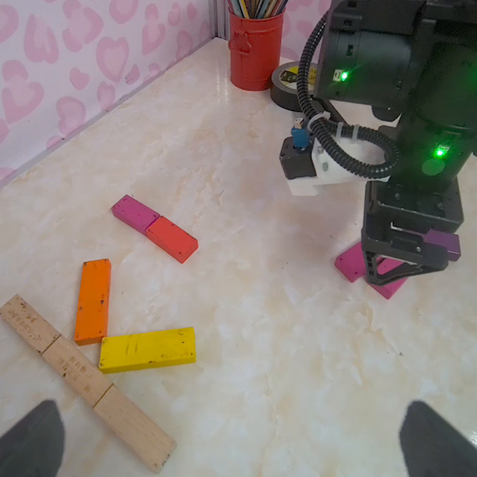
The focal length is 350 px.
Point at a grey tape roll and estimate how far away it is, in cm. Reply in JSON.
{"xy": [285, 75], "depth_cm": 60.6}
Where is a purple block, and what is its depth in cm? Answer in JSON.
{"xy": [129, 210], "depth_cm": 45.0}
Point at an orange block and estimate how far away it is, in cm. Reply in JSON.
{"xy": [94, 285], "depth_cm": 38.2}
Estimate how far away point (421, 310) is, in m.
0.370
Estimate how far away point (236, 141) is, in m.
0.551
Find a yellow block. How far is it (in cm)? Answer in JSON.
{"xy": [164, 348], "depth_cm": 33.8}
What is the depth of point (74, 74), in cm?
56.5
